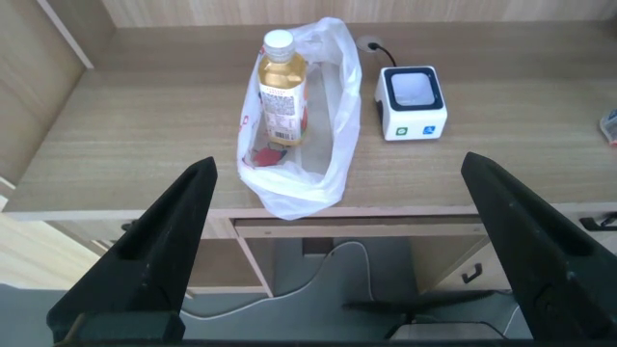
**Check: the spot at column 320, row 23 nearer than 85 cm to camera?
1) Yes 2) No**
1) Yes

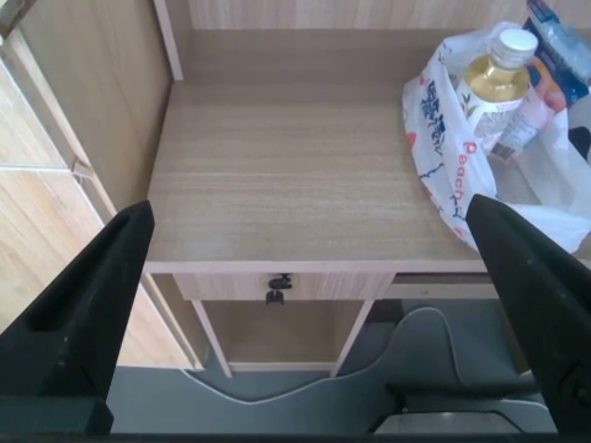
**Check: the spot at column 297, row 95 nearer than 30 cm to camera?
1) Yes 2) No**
2) No

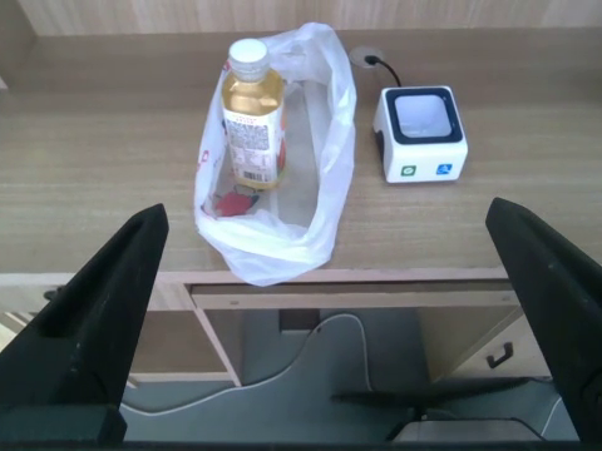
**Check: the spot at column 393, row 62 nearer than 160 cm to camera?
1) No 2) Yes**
2) Yes

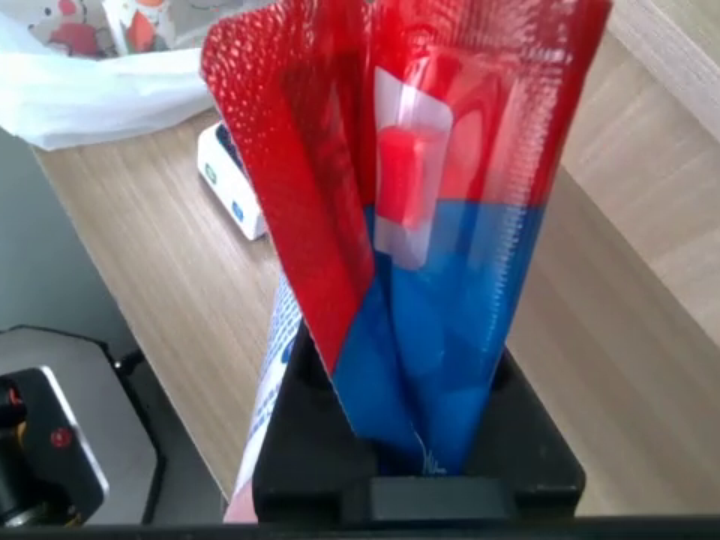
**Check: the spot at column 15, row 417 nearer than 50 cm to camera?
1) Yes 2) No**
2) No

